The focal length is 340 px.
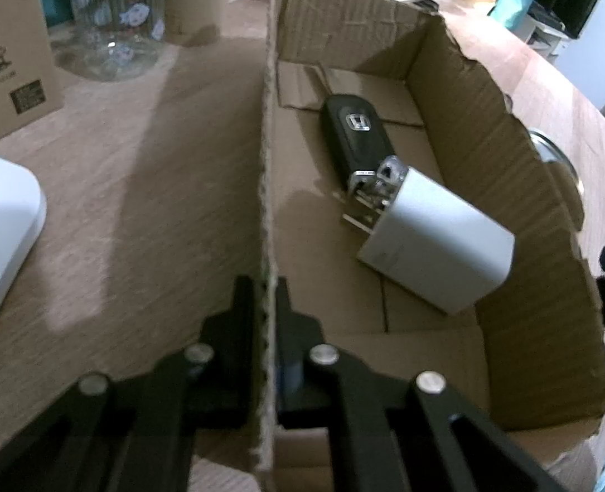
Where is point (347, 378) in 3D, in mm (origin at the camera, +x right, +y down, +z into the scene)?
(11, 31, 76)

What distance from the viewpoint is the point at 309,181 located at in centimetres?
17.6

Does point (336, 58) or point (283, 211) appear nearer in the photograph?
point (283, 211)

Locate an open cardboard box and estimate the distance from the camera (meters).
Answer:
(534,199), 0.132 meters

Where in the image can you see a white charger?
(441, 246)

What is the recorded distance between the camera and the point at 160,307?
5.16 inches

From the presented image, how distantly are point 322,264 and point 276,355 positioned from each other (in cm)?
7.7

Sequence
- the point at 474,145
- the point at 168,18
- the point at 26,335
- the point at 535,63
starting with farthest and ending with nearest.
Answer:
the point at 535,63, the point at 168,18, the point at 474,145, the point at 26,335

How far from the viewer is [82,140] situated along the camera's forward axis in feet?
0.52

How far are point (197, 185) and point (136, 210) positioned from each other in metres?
0.03

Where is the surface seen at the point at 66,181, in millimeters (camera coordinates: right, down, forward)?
(-121, -31, 144)

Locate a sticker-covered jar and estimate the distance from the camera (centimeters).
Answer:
[116, 5], 13.7 centimeters

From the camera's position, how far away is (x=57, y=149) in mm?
151

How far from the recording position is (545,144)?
0.900 feet

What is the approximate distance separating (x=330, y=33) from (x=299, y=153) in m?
0.10

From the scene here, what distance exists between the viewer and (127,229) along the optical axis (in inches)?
5.61

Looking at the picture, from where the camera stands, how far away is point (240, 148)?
18.0 cm

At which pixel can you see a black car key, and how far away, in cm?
(353, 136), 17.7 cm

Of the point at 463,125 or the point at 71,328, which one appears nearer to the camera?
the point at 71,328

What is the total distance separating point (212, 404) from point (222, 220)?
10.2 centimetres

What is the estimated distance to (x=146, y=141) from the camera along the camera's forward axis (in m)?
0.17
